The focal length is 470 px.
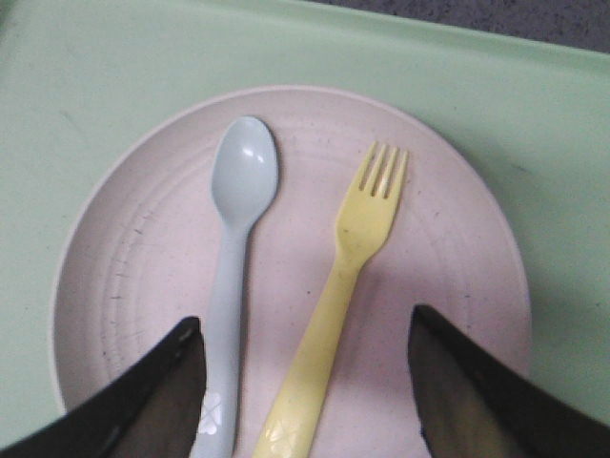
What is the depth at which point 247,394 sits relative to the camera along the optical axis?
213 mm

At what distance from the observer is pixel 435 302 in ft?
0.711

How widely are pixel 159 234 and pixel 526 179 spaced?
0.589 feet

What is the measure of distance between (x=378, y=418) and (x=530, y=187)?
129 mm

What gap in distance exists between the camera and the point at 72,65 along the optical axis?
25.3 centimetres

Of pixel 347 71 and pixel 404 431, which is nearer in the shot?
pixel 404 431

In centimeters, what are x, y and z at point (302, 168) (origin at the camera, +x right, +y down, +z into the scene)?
(0.0, -2.5, 23.5)

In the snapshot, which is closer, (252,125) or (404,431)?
(404,431)

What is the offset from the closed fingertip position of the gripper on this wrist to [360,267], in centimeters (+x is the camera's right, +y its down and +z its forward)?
(2.4, -0.9, 9.9)

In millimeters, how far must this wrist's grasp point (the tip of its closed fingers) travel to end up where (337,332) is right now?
94

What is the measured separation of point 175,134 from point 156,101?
0.033m

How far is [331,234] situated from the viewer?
22.7 cm

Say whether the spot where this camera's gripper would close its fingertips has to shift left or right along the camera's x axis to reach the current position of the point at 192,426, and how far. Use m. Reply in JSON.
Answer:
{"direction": "left", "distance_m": 0.026}

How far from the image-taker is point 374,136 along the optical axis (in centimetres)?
23.2

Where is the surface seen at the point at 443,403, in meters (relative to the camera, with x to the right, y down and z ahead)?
(0.027, 0.036, 0.091)

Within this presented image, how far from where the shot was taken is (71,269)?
20.6cm

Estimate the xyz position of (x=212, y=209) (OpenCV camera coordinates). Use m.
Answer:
(-0.044, -0.004, 0.230)

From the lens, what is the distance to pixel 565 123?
0.232 metres

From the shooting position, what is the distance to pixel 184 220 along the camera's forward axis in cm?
23.1

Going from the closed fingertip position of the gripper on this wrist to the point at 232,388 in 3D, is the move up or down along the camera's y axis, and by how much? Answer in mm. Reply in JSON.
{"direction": "down", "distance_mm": 44}

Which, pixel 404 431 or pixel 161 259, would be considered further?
pixel 161 259

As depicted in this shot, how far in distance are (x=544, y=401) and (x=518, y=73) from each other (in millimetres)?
207

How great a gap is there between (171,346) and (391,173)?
0.155 meters

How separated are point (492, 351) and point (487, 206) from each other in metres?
0.061

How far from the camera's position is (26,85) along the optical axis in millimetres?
252
